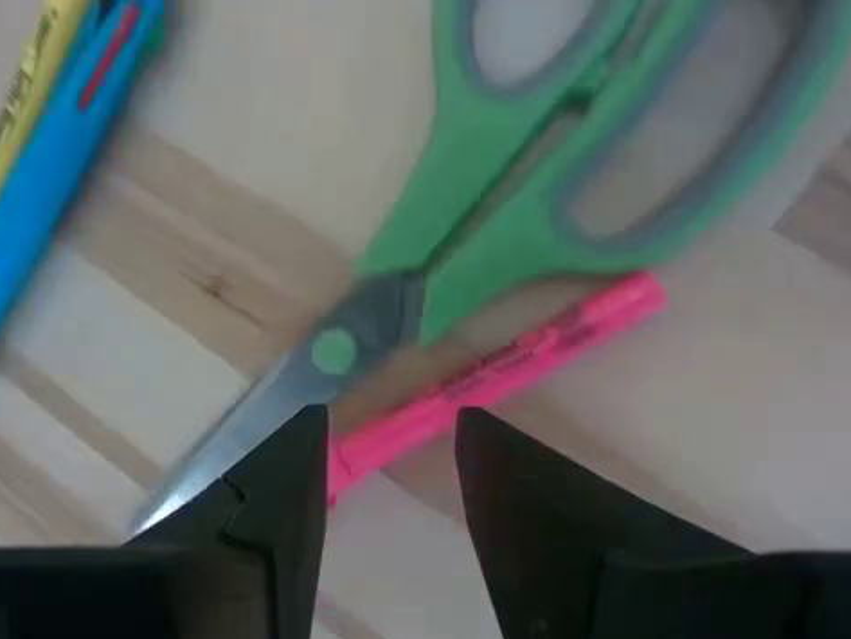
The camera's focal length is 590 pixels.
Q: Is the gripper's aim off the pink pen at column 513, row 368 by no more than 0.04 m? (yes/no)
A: yes
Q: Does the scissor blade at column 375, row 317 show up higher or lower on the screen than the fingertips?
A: higher
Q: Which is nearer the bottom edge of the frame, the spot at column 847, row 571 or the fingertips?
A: the spot at column 847, row 571
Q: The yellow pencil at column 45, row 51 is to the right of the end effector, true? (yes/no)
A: no
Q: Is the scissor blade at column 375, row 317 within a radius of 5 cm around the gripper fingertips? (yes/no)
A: yes
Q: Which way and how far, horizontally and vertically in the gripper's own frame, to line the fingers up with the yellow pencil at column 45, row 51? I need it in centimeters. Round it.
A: left: 8 cm, up: 7 cm
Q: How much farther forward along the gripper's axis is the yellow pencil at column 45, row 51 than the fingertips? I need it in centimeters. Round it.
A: 6 cm
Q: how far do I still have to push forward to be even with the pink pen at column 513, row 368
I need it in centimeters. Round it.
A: 2 cm
